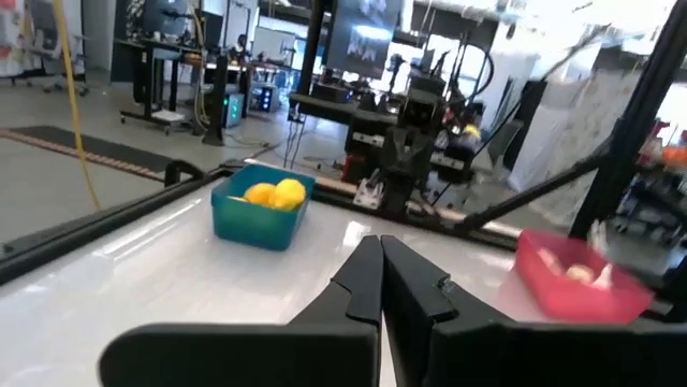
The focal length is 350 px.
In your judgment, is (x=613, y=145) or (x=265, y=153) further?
(x=265, y=153)

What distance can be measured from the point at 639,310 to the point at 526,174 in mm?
4716

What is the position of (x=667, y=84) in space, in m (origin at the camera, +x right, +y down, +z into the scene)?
(0.518, -0.181, 0.556)

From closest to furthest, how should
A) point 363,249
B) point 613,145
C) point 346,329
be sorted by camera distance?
point 346,329 < point 363,249 < point 613,145

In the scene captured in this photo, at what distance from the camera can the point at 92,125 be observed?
3.65m

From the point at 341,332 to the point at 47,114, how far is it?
16.104 ft

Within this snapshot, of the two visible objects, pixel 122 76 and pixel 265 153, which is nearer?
pixel 265 153

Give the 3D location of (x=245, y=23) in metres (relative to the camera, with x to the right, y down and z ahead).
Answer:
(-1.202, -2.062, 4.106)

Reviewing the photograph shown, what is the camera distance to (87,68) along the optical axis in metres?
4.95

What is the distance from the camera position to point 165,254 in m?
0.44

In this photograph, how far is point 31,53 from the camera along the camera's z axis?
4.36 metres

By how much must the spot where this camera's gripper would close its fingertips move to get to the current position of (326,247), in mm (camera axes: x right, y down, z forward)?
(-41, 61, 438)

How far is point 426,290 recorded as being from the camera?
6.9 cm

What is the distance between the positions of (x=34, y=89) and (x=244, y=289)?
5.84 meters

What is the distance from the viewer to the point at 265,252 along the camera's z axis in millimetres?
495

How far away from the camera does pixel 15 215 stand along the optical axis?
1.85 meters

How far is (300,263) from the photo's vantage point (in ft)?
1.59

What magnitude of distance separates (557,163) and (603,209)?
411.6 centimetres

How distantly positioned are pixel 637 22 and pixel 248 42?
14.612ft

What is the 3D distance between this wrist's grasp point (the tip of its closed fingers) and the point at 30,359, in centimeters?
32.3

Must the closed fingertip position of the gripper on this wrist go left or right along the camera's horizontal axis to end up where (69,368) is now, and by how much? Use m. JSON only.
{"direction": "left", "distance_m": 0.228}

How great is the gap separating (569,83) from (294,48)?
334.3 cm

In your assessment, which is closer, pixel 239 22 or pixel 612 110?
pixel 612 110

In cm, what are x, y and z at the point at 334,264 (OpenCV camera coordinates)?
(-1.7, 9.8, 50.3)

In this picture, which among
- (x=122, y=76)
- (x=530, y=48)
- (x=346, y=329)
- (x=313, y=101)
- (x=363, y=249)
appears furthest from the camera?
(x=122, y=76)

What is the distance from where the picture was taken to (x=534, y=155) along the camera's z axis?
462.0 centimetres

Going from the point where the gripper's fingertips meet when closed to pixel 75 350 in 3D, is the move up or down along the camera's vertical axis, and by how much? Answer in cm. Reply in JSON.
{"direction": "down", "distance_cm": 10.9}
